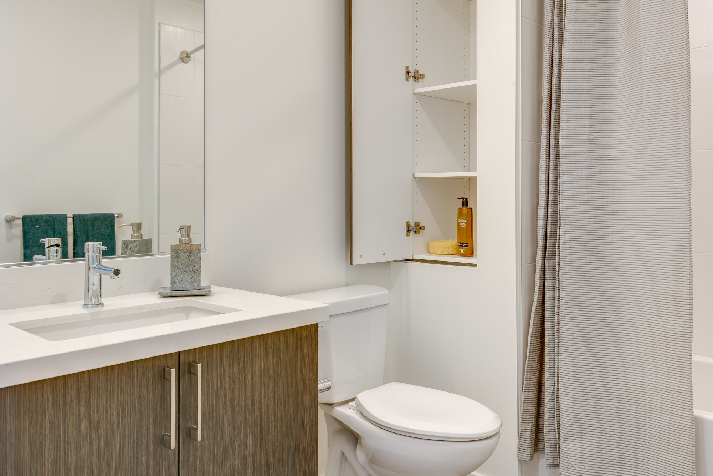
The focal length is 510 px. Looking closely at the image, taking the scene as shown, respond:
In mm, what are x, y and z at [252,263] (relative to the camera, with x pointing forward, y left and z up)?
(1597, 328, -81)

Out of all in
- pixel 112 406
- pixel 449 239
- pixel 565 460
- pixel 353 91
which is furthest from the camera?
pixel 449 239

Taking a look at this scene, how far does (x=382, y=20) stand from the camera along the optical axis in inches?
72.7

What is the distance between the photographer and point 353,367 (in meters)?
1.62

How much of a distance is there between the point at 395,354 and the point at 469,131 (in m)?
1.02

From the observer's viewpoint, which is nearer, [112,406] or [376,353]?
[112,406]

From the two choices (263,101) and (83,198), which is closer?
(83,198)

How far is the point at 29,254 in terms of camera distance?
3.67ft

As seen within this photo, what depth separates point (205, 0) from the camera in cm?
147

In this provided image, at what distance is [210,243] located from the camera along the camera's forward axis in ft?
4.85

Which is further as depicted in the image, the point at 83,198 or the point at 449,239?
the point at 449,239

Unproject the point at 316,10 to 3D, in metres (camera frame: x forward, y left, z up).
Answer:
(1.77, 0.14, 0.80)

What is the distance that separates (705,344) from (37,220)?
6.93 feet

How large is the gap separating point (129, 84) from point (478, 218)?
3.79ft

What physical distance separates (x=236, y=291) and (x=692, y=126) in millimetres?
1691

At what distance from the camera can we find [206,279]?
4.60 feet

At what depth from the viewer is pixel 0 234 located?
1077 millimetres

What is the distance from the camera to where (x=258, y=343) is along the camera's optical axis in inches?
39.9

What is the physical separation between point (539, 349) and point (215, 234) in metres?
1.07

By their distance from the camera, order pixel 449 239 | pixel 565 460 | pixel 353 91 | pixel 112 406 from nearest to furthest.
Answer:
1. pixel 112 406
2. pixel 565 460
3. pixel 353 91
4. pixel 449 239

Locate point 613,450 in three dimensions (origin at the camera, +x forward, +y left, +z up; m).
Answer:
(1.41, -0.72, -0.59)

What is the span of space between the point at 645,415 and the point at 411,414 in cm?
63

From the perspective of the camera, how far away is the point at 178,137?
1.39 metres
